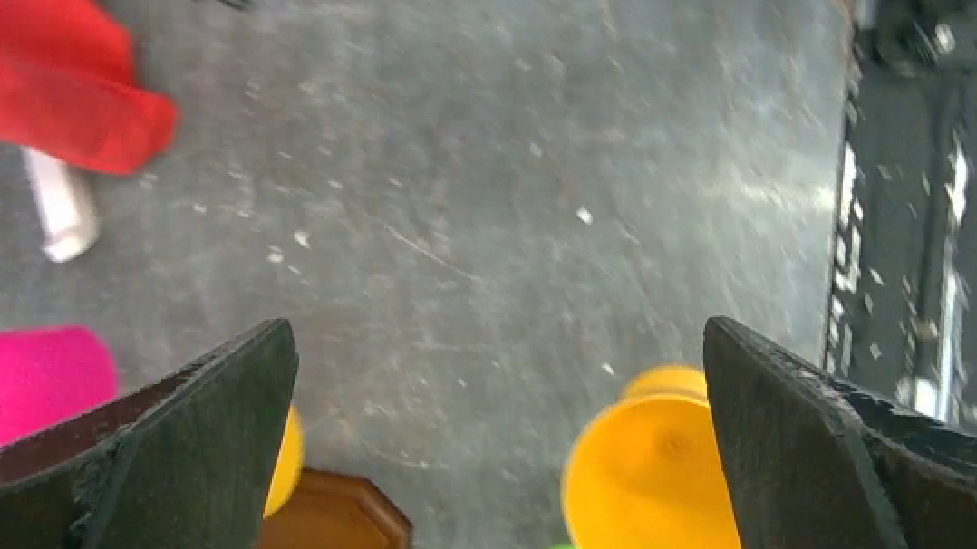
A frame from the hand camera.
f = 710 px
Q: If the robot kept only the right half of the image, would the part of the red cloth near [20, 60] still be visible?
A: no
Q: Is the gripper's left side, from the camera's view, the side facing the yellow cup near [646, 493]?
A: no
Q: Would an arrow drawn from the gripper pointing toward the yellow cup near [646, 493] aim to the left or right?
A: right
